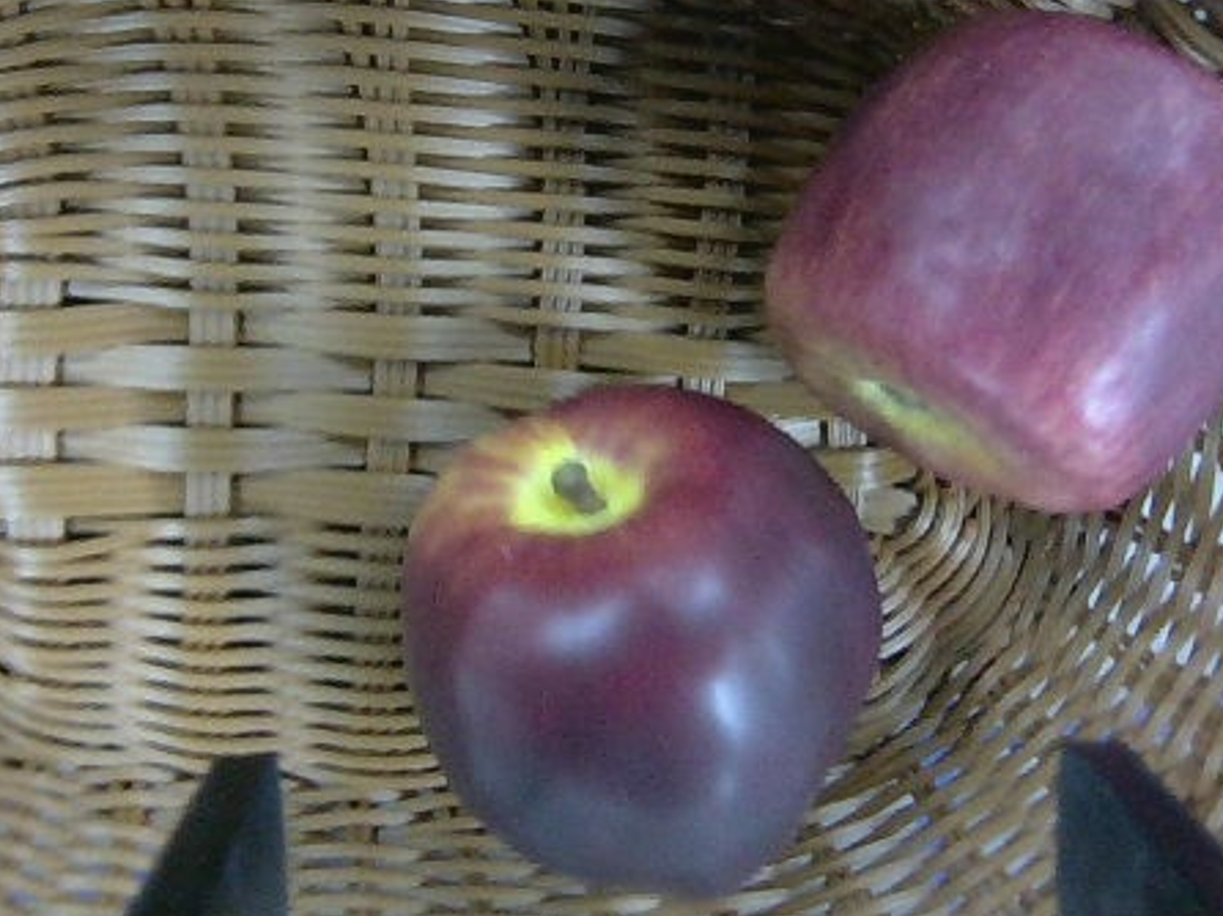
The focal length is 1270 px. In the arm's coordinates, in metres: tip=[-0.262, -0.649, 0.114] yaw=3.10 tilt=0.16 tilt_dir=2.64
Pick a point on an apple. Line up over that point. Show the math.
Apple: at (645, 593)
Going straight down, the gripper lands at: (629, 699)
Error right in the image ≈ 0.003 m
Error up in the image ≈ 0.014 m
Image right, in the arm's axes = (cos(yaw), sin(yaw)) = (cos(3.10), sin(3.10)) = (-0.999, 0.042)
Image up, in the arm's axes = (-sin(yaw), cos(yaw)) = (-0.042, -0.999)
Move = error right × image right + error up × image up = 0.003 × (-0.999, 0.042) + 0.014 × (-0.042, -0.999) = (-0.004, -0.014) m
New position = tip + move = (-0.262, -0.649) + (-0.004, -0.014) = (-0.266, -0.663) m
Length of the move = √((-0.004)² + (-0.014)²) = 0.015 m
Lined up before moving (within 0.02 m)? 0.015 < 0.02, so yes
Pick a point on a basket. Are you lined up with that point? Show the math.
Basket: at (242, 78)
Going straight down, the gripper lands at: (629, 699)
Error right in the image ≈ -0.055 m
Error up in the image ≈ 0.090 m
Image right, in the arm's axes = (cos(yaw), sin(yaw)) = (cos(3.10), sin(3.10)) = (-0.999, 0.042)
Image up, in the arm's axes = (-sin(yaw), cos(yaw)) = (-0.042, -0.999)
Move = error right × image right + error up × image up = -0.055 × (-0.999, 0.042) + 0.090 × (-0.042, -0.999) = (0.051, -0.092) m
New position = tip + move = (-0.262, -0.649) + (0.051, -0.092) = (-0.211, -0.741) m
Length of the move = √(0.051² + (-0.092)²) = 0.105 m
Lined up (within 0.02 m)? 0.105 ≥ 0.02, so no
